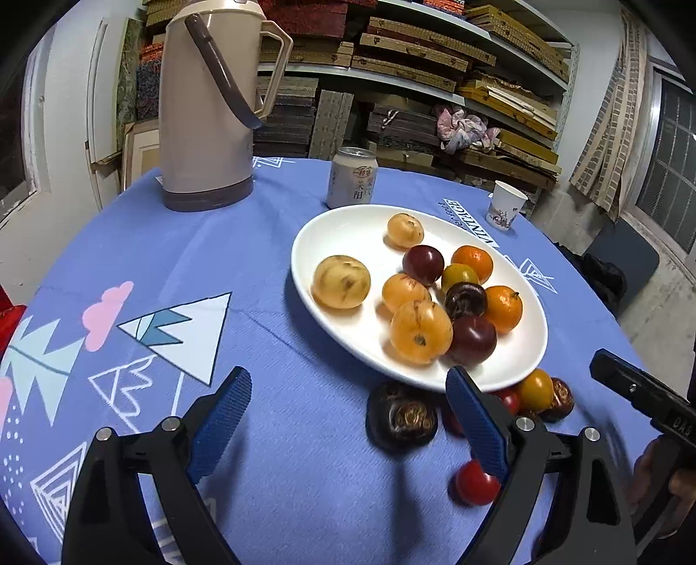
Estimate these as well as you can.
Looking at the tan round fruit at <342, 279>, how wide is it? 4.2 centimetres
Please give distance of the drink can at <353, 165> from the tan round fruit at <342, 279>. 20.5 centimetres
Could you tell me how far apart the beige thermos jug at <209, 118> and the white plate at <351, 230> really are? 24.0 centimetres
Which is at less depth: the tan round fruit at <342, 279> or the white plate at <351, 230>? The tan round fruit
Pick the nearer of the paper cup at <508, 201> and the beige thermos jug at <209, 118>. The beige thermos jug
how far away is the drink can at <353, 165> from the camera in this shot 31.9 centimetres
